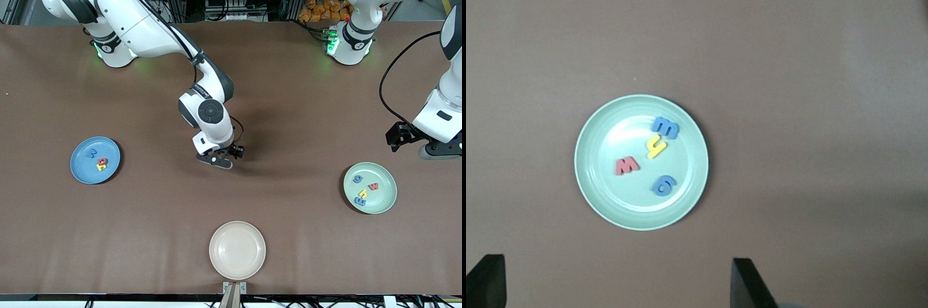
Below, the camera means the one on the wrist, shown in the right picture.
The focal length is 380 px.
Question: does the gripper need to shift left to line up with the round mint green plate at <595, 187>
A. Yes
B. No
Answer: A. Yes

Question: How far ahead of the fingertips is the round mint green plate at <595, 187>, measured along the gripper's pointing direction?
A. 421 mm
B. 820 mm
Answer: A. 421 mm

